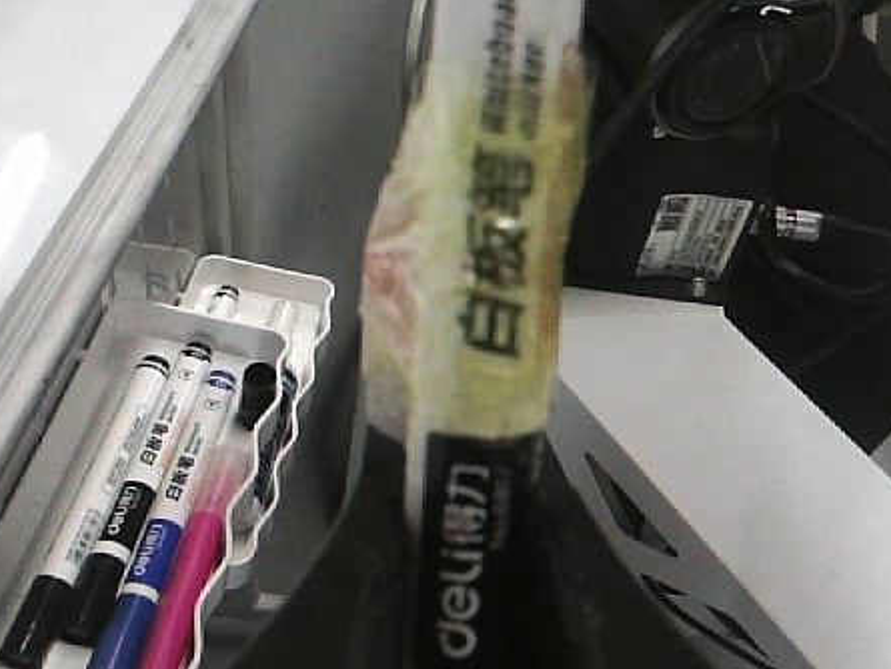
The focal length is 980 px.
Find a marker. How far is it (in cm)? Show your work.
Pixel: (37, 621)
Edge pixels: (15, 667), (163, 358)
Span in pixels = √((163 - 15)² + (667 - 358)²) = 343 px
Actual span ≈ 14.3 cm
Distance from the camera = focal length · actual span / span in pixels = 980 · 14.3 / 343 = 40.9 cm
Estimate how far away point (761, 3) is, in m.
0.350
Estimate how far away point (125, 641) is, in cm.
37.4
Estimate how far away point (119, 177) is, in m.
0.311
